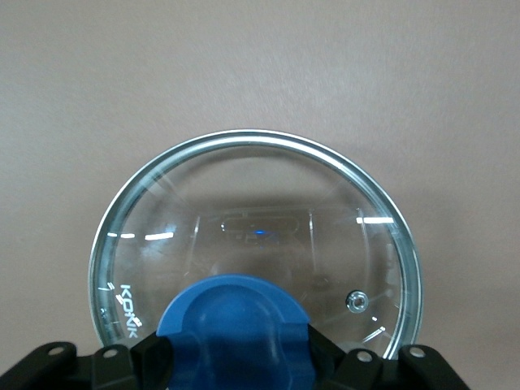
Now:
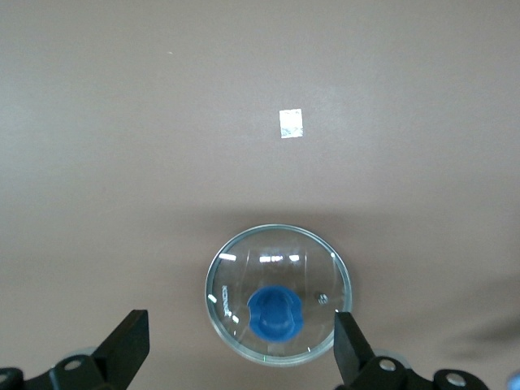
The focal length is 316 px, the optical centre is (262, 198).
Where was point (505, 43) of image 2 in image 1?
out of view
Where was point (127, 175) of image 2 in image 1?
out of view
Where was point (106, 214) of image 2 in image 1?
out of view
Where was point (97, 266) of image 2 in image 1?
out of view
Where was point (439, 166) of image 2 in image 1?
out of view
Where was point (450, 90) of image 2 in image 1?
out of view
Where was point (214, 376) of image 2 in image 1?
out of view
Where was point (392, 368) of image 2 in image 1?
on the gripper
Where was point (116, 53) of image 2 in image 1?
out of view
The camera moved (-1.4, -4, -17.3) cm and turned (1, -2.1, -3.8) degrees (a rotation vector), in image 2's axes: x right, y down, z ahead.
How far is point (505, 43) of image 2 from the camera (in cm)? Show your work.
Match in image 1: out of view, so can't triangulate
Depth ≈ 31.9 cm
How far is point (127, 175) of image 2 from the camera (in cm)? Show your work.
Match in image 1: out of view, so can't triangulate
Depth ≈ 37.5 cm
